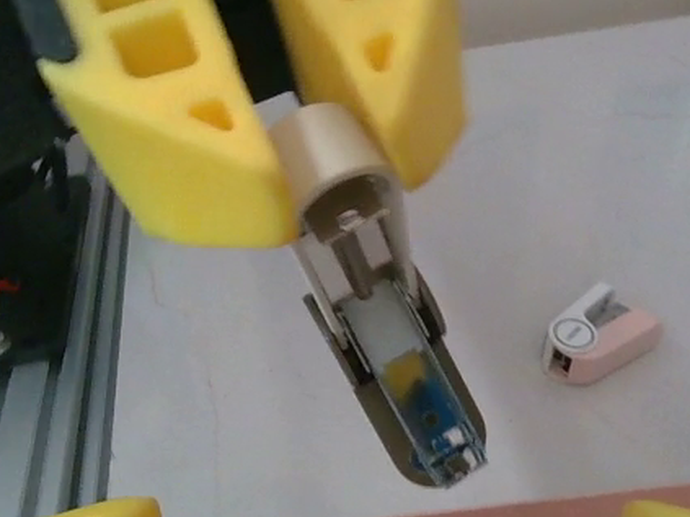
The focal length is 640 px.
Not the length, the width: how wide is the small pink stapler?
Around 5.7 cm, I'd say.
If I'm looking through this camera, how far away is the small pink stapler?
Maybe 34.1 cm.
